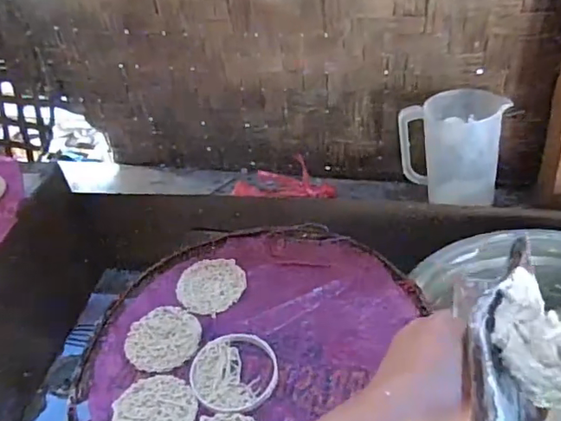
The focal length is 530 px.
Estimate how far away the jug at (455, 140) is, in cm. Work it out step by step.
Edge pixels: (457, 88), (457, 205)
Physical span ≈ 18.4 cm
Span in the image = 205 − 88 = 117 px
Distance from the camera = focal length × physical span / span in the image = 530 × 18.4 / 117 = 83.4 cm
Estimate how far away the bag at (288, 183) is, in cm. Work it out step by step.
Edge pixels: (232, 188), (335, 190)
Physical span ≈ 18.0 cm
Span in the image = √((335 − 232)² + (190 − 188)²) = 103 px
Distance from the camera = focal length × physical span / span in the image = 530 × 18.0 / 103 = 92.6 cm
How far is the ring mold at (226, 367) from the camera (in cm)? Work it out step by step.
Edge pixels: (188, 374), (278, 374)
Physical span ≈ 9.2 cm
Span in the image = 278 − 188 = 90 px
Distance from the camera = focal length × physical span / span in the image = 530 × 9.2 / 90 = 54.2 cm
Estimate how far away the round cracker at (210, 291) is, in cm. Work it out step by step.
Edge pixels: (176, 288), (246, 288)
Physical span ≈ 8.5 cm
Span in the image = 246 − 176 = 70 px
Distance from the camera = focal length × physical span / span in the image = 530 × 8.5 / 70 = 64.4 cm
